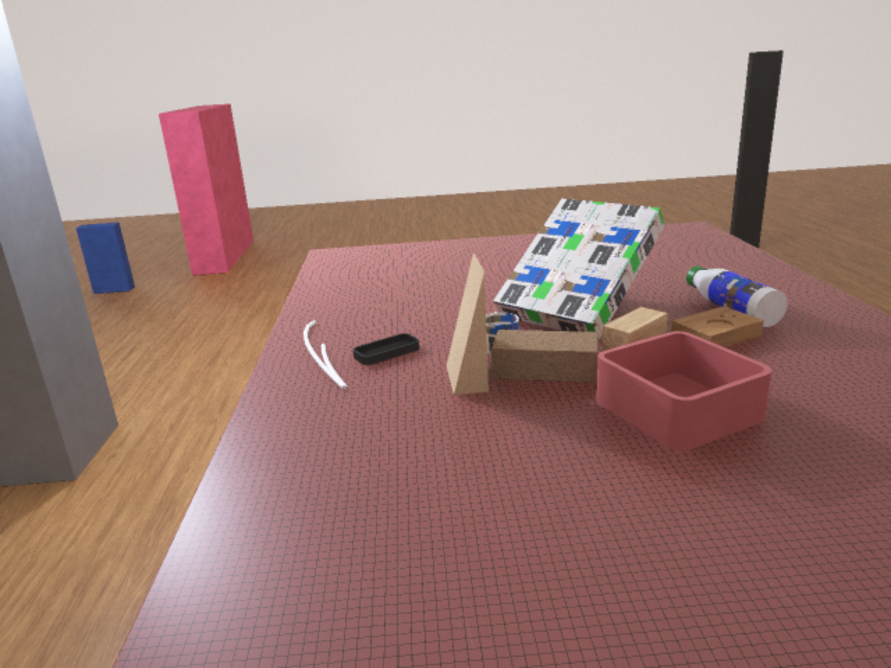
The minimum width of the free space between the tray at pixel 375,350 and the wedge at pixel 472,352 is 6.1 cm.
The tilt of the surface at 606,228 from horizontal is 33 deg.
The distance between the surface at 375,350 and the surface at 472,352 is 17.9 cm.
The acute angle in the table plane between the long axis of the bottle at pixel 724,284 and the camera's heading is 15 deg.
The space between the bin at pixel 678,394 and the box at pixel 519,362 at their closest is 2.5 cm.
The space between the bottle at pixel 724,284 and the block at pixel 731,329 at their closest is 0.7 cm.
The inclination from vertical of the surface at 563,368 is 0 deg.
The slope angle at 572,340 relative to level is 0 deg.
